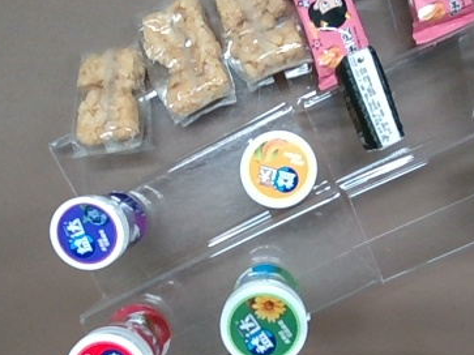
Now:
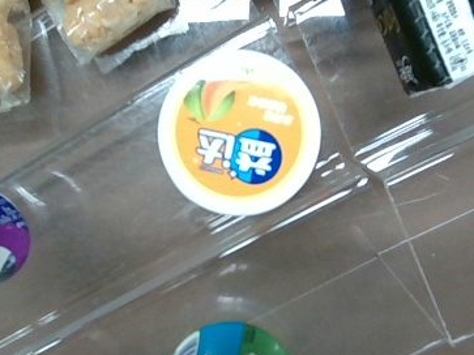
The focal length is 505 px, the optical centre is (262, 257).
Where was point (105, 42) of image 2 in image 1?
[190, 111]
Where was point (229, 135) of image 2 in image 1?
[274, 169]
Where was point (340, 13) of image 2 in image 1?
[329, 99]
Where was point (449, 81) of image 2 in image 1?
[381, 146]
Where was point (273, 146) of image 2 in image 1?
[294, 175]
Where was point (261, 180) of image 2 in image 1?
[288, 191]
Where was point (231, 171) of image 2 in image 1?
[274, 186]
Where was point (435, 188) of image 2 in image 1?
[389, 207]
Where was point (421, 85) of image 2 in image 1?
[369, 147]
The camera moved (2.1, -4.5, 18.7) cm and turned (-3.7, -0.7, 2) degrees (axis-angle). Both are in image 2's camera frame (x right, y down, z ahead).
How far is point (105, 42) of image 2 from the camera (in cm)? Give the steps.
Match in image 1: (190, 111)
Lens distortion: small
Corrected for the turn = (190, 111) rotated by (3.7, 0.7, -2) degrees = (189, 78)
Parallax in x = 189 - 105 = 84 px
Pixels from centre = 189 - 262 = -73 px
Depth = (focal length * move right - pixels from centre * move ahead) / parallax = (505 * 2.1 - (-73) * 18.7) / 84 = (1060.5 - (-1365.1)) / 84 = 2425.6 / 84 = 28.9 cm
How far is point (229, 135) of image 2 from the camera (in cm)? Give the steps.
Match in image 1: (274, 169)
Lens distortion: small
Corrected for the turn = (274, 169) rotated by (3.7, 0.7, -2) degrees = (277, 134)
Parallax in x = 277 - 229 = 48 px
Pixels from centre = 277 - 262 = 15 px
Depth = (focal length * move right - pixels from centre * move ahead) / parallax = (505 * 2.1 - 15 * 18.7) / 48 = (1060.5 - 280.5) / 48 = 780 / 48 = 16.2 cm
